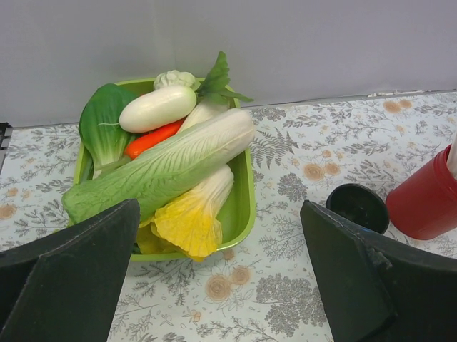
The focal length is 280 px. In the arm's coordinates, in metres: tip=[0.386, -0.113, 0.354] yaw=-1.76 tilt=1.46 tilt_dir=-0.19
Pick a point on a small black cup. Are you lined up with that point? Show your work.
Small black cup: pixel (354, 202)
Where the gripper would land if lowered straight down: (206, 304)
Error right in the picture ~ 0.233 m
Error up in the picture ~ 0.144 m
Picture right, in the arm's axes = (cos(yaw), sin(yaw)) = (cos(-1.76), sin(-1.76)) = (-0.188, -0.982)
Picture up, in the arm's axes = (-sin(yaw), cos(yaw)) = (0.982, -0.188)
Move = error right * picture right + error up * picture up = 0.233 * (-0.188, -0.982) + 0.144 * (0.982, -0.188) = (0.098, -0.256) m
Goal = tip + move = (0.386, -0.113) + (0.098, -0.256) = (0.484, -0.369) m
Distance to move = sqrt(0.098**2 + (-0.256)**2) = 0.274 m
Lined up (within 0.02 m)? 0.274 >= 0.02, so no
